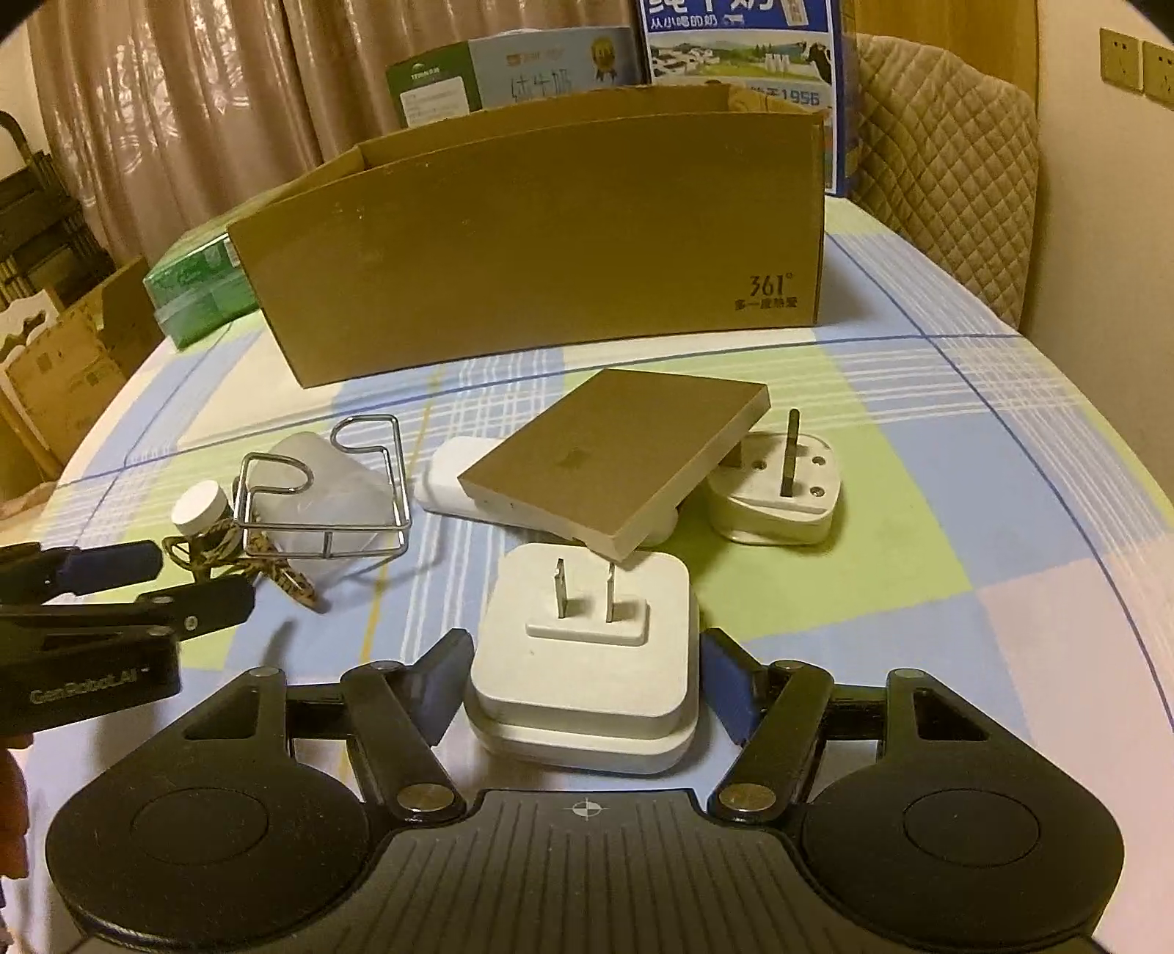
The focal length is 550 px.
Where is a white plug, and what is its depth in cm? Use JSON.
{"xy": [585, 664], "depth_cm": 11.9}
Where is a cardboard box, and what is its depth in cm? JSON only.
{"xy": [637, 210], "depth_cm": 24.4}
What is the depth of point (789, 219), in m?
0.242
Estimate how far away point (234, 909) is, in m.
0.033
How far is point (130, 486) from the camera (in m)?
0.299
